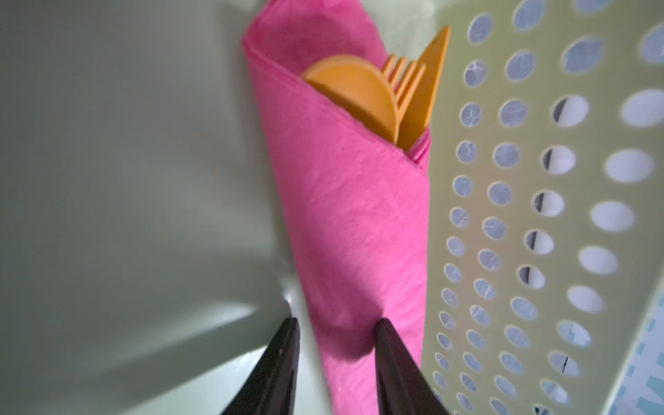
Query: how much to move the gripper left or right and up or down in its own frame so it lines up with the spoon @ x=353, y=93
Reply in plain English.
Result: To center the spoon @ x=353, y=93 on the tool axis, the gripper moves 0.6 cm to the right and 8.3 cm up.
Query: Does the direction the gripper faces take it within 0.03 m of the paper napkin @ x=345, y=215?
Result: No.
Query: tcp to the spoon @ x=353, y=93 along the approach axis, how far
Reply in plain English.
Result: In the gripper's forward direction, the gap from the tips to the spoon @ x=353, y=93 measures 1.3 cm.
